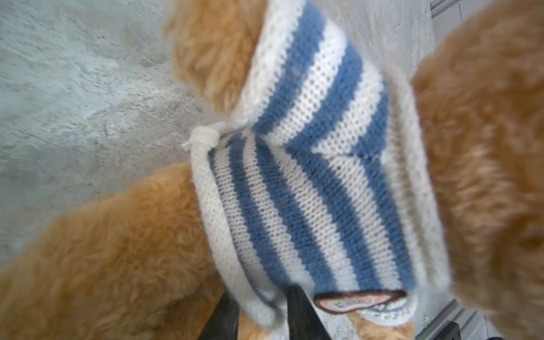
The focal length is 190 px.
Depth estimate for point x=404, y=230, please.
6.1 centimeters
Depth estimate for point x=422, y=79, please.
6.3 centimeters
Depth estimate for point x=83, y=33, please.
12.4 centimeters
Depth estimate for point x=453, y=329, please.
35.9 centimeters
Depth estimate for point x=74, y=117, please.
11.8 centimeters
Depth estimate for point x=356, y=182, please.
6.1 centimeters
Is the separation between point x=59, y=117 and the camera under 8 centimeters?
Nope
